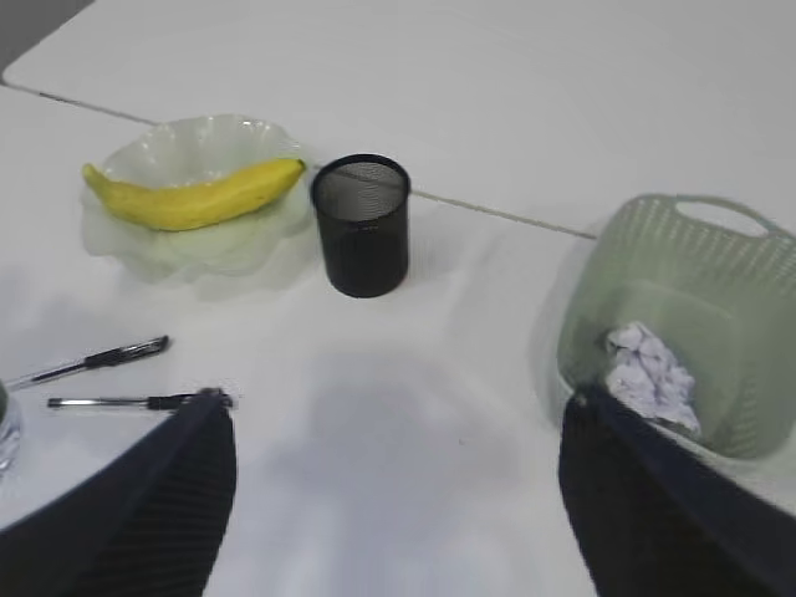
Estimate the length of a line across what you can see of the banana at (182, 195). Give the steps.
True span ≈ 17.0 cm
Edge pixels: (99, 198), (283, 192)
Apparent span = √((283 − 99)² + (198 − 192)²) = 184 px
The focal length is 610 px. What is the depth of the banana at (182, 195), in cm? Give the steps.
Depth = focal length × true span ÷ apparent span = 610 × 17.0 ÷ 184 = 56.4 cm
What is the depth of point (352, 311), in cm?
55.1
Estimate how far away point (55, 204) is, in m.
0.666
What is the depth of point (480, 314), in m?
0.541
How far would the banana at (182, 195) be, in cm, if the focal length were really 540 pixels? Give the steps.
Depth = focal length × true span ÷ apparent span = 540 × 17.0 ÷ 184 = 49.9 cm
